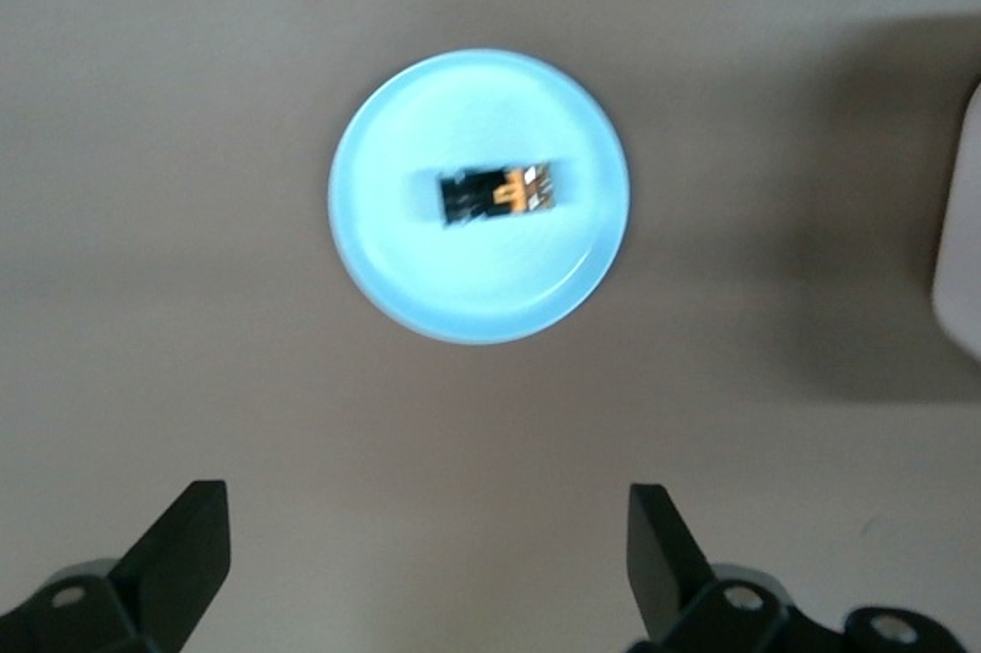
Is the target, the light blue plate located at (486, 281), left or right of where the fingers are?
right
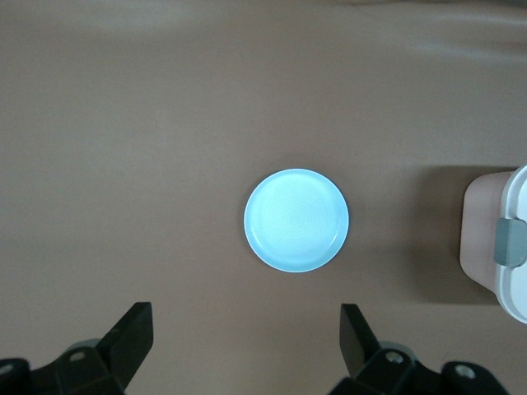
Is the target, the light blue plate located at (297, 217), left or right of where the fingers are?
right
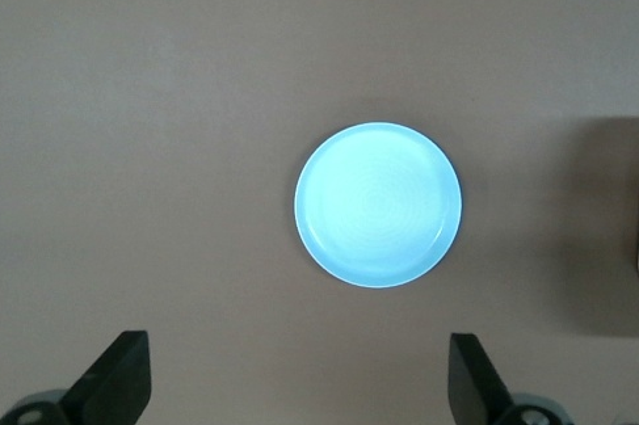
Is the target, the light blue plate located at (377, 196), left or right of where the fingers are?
right
